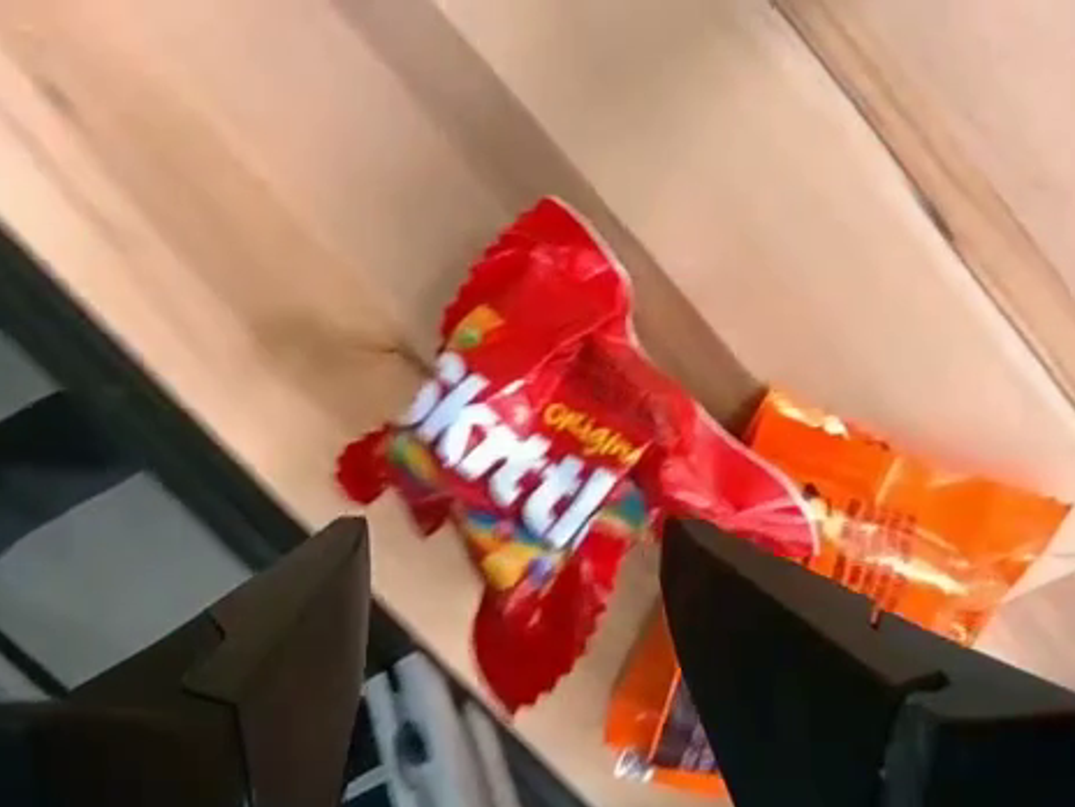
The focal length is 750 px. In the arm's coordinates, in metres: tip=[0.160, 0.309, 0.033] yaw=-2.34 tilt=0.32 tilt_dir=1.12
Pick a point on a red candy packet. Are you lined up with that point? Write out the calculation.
Red candy packet: at (550, 444)
Where the gripper would land: (533, 528)
Gap right in the picture ≈ 0.000 m
Gap up in the picture ≈ 0.010 m
Picture right, in the arm's axes = (cos(yaw), sin(yaw)) = (cos(-2.34), sin(-2.34)) = (-0.696, -0.718)
Picture up, in the arm's axes = (-sin(yaw), cos(yaw)) = (0.718, -0.696)
Move = gap right × picture right + gap up × picture up = 0.000 × (-0.696, -0.718) + 0.010 × (0.718, -0.696) = (0.007, -0.007) m
Target = tip + move = (0.160, 0.309) + (0.007, -0.007) = (0.167, 0.302) m
Length of the move = √(0.007² + (-0.007)²) = 0.010 m
Lined up (within 0.02 m)? 0.010 < 0.02, so yes
